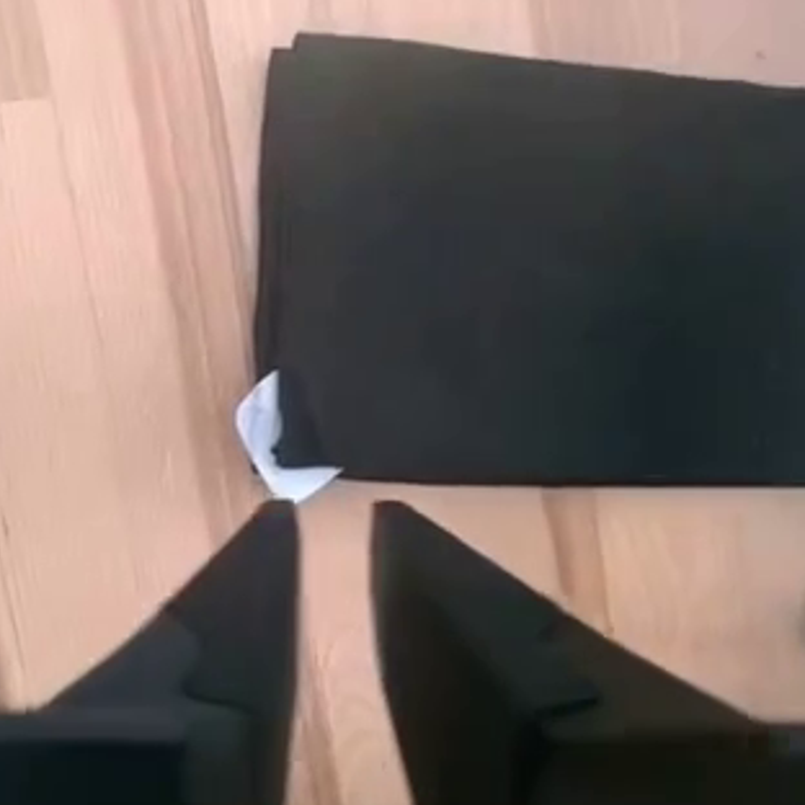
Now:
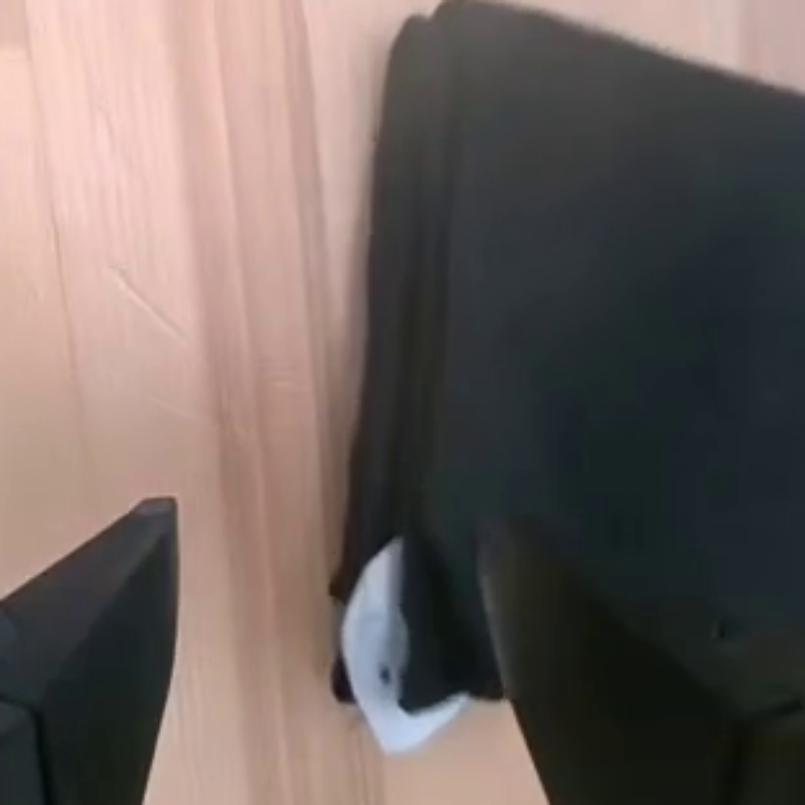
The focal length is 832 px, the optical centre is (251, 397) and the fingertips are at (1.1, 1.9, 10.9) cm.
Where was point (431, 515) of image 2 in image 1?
[291, 356]
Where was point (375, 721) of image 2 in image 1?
[268, 478]
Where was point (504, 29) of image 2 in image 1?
[335, 48]
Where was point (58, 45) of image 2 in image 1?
[68, 91]
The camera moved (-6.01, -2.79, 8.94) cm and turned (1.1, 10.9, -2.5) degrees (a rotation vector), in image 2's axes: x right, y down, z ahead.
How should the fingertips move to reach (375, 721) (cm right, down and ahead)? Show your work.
Same point in image 1: (268, 478)
Lens distortion: small
With the camera's turn undone = (268, 478) rotated by (-1.1, -10.9, 2.5) degrees = (104, 493)
Shift in x = 104 - 375 = -271 px
Pixels from centre = 104 - 251 = -147 px
Depth = (focal length * move right - pixels from centre * move ahead) / shift = (832 * (-6.01) - (-147) * 8.94) / (-271) = (-5000.32 - (-1314.18)) / (-271) = -3686.14 / (-271) = 13.6 cm
Right of the camera = (x - centre x) * depth / focal length = (375 - 251) * 13.6 / 832 = 2.0 cm
Down from the camera = (y - centre y) * depth / focal length = (721 - 397) * 13.6 / 832 = 5.3 cm
From the fingertips = (right, down, depth) - fingertips = (2.0, 5.3, 13.6) - (1.1, 1.9, 10.9) = (0.9, 3.4, 2.7) cm
Between the fingers? no
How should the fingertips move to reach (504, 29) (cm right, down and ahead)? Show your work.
Same point in image 1: (335, 48)
Lens distortion: small
With the camera's turn undone = (335, 48) rotated by (-1.1, -10.9, 2.5) degrees = (191, 68)
Shift in x = 191 - 504 = -313 px
Pixels from centre = 191 - 251 = -60 px
Depth = (focal length * move right - pixels from centre * move ahead) / shift = (832 * (-6.01) - (-60) * 8.94) / (-313) = (-5000.32 - (-536.4)) / (-313) = -4463.92 / (-313) = 14.3 cm
Right of the camera = (x - centre x) * depth / focal length = (504 - 251) * 14.3 / 832 = 4.3 cm
Down from the camera = (y - centre y) * depth / focal length = (29 - 397) * 14.3 / 832 = -6.3 cm
From the fingertips = (right, down, depth) - fingertips = (4.3, -6.3, 14.3) - (1.1, 1.9, 10.9) = (3.2, -8.2, 3.4) cm
Between the fingers? no
